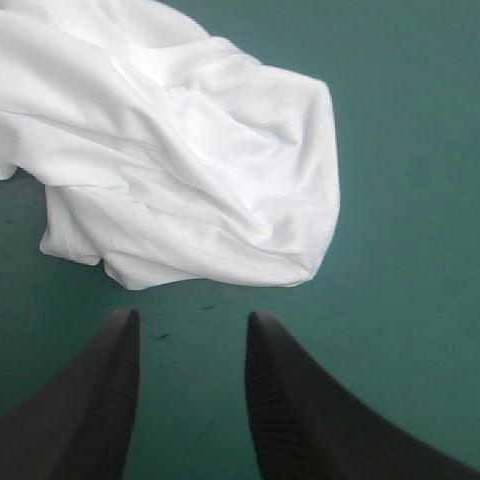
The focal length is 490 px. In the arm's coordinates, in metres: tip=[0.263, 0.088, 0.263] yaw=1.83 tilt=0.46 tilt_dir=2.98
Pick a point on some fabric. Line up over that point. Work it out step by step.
Fabric: at (181, 154)
Spot straight below the gripper: (132, 287)
Offset right in the picture: about 0.026 m
Offset up in the picture: about 0.078 m
Picture right, in the arm's axes = (cos(yaw), sin(yaw)) = (cos(1.83), sin(1.83)) = (-0.256, 0.967)
Picture up, in the arm's axes = (-sin(yaw), cos(yaw)) = (-0.967, -0.256)
Move = offset right * picture right + offset up * picture up = 0.026 * (-0.256, 0.967) + 0.078 * (-0.967, -0.256) = (-0.082, 0.005) m
Goal = tip + move = (0.263, 0.088) + (-0.082, 0.005) = (0.181, 0.093) m
Length of the move = sqrt((-0.082)^2 + 0.005^2) = 0.082 m
Lined up before the move (within 0.02 m)? 0.082 >= 0.02, so no
